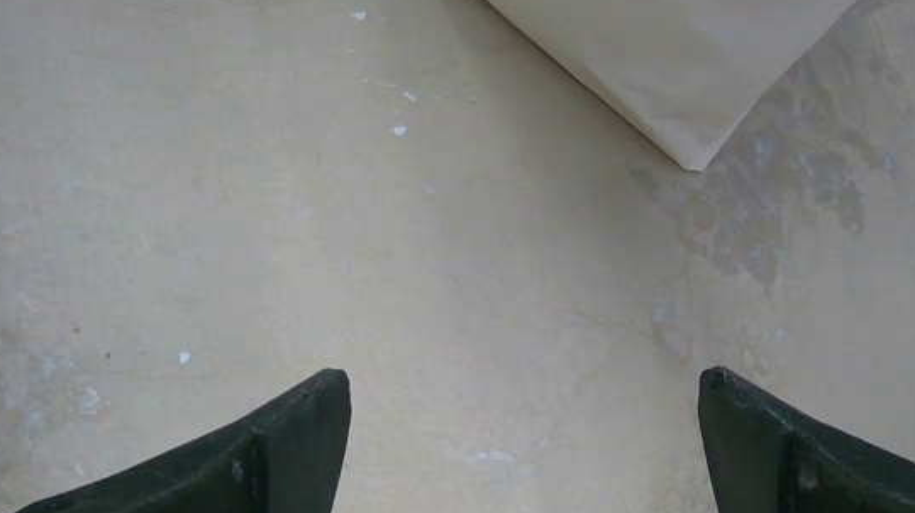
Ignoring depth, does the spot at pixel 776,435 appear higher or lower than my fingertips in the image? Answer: Lower.
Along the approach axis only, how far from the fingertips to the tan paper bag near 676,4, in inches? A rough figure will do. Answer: 8 inches.
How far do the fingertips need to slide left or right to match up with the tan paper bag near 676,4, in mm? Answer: Right by 67 millimeters.
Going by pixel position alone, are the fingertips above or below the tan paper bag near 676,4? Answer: Below.
